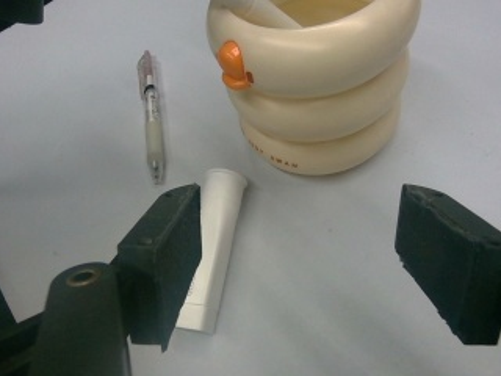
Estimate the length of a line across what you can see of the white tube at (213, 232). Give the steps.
Real span ≈ 8.8 cm
Opposite edges: (192, 329), (227, 170)
Apparent span = sqrt((227 - 192)^2 + (329 - 170)^2) = 163 px
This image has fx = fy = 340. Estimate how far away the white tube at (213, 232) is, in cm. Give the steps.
Depth = focal length * real span / apparent span = 340 * 8.8 / 163 = 18.4 cm
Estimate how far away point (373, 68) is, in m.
0.144
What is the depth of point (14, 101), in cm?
31.6
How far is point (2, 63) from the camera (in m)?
0.352
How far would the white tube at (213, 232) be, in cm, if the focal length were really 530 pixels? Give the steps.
Depth = focal length * real span / apparent span = 530 * 8.8 / 163 = 28.6 cm
